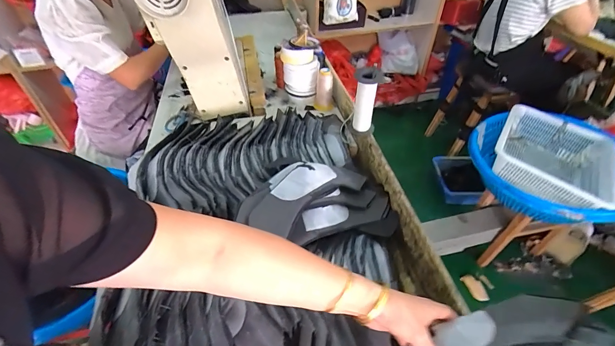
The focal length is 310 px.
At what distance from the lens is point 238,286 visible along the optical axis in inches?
13.07

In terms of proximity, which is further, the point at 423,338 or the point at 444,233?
the point at 444,233

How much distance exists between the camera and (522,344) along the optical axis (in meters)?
0.35

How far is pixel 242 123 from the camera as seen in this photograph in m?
0.84

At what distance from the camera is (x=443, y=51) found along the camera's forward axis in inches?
85.56

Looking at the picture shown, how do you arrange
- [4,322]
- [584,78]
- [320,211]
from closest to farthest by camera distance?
[4,322], [320,211], [584,78]

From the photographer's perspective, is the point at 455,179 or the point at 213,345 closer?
the point at 213,345

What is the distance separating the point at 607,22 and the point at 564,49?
64.2 cm

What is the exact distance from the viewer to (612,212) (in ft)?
2.93

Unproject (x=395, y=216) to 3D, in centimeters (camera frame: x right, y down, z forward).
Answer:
(17.5, 8.5, 61.4)

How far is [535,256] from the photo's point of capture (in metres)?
1.38

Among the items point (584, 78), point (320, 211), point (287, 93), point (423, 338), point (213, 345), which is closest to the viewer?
point (423, 338)

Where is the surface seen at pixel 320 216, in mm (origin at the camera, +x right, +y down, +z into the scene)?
(23, 79, 563)

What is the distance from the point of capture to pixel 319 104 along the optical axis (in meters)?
0.96

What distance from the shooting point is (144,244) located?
0.822 ft

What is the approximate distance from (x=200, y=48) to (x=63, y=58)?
0.59m

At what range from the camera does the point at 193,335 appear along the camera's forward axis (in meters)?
0.45

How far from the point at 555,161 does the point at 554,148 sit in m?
0.06

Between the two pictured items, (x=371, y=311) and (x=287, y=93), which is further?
(x=287, y=93)

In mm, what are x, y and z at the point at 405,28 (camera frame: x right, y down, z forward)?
(632, -933, 2005)

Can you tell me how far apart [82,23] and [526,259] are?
1.87 m

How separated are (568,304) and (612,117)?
4.271 ft

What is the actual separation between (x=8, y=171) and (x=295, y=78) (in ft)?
2.54
